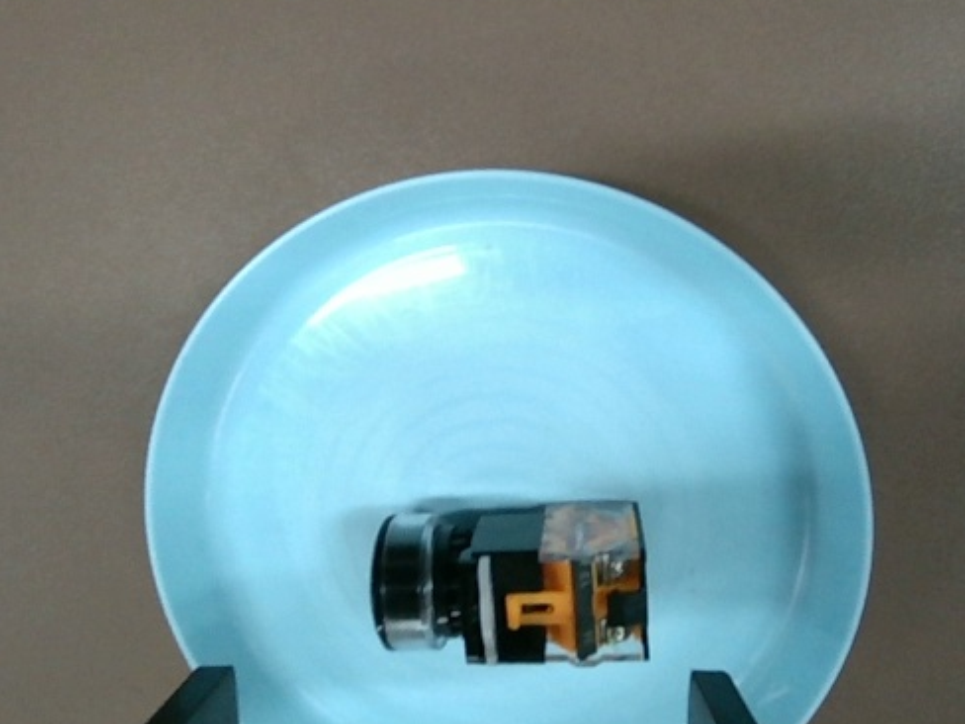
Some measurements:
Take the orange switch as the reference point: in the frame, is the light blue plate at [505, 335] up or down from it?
Up
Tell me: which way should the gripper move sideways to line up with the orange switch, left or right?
Right
